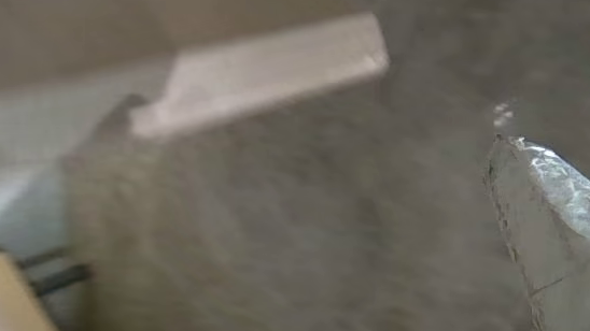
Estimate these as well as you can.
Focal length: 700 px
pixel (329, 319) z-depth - 48.6 centimeters.
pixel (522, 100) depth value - 33.5 centimeters.
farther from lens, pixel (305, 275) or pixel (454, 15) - Pixel (305, 275).
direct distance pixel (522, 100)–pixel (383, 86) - 8.1 centimeters.
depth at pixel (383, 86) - 39.4 centimeters.
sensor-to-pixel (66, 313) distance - 82.0 centimeters.
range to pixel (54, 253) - 82.7 centimeters.
